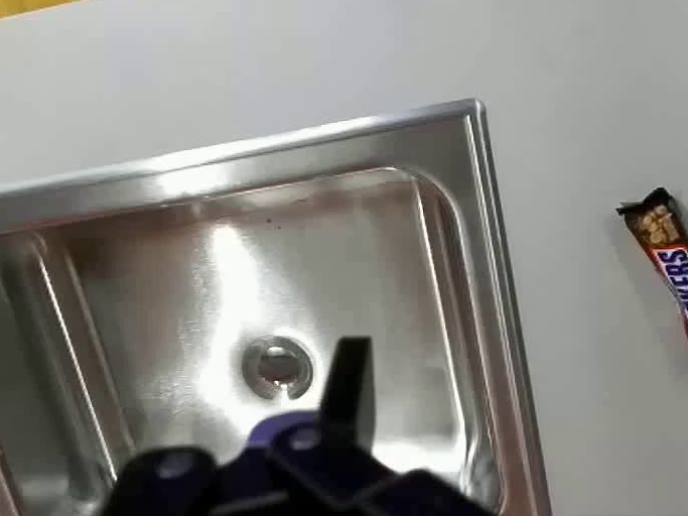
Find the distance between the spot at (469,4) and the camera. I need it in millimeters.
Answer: 467 mm.
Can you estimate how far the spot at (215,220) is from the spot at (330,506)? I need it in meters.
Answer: 0.583 m.
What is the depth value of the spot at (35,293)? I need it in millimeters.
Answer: 704 mm.
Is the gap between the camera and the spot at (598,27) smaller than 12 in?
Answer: No.
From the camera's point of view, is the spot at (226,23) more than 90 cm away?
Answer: No.
